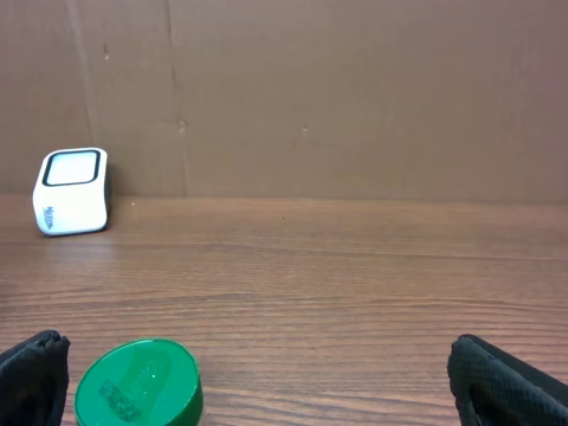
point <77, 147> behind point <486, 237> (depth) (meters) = 0.08
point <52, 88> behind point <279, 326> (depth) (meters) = 0.20
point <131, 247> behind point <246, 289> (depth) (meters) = 0.07
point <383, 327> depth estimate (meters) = 0.37
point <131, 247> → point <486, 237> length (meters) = 0.47
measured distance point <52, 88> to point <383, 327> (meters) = 0.58
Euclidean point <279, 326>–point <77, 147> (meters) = 0.47
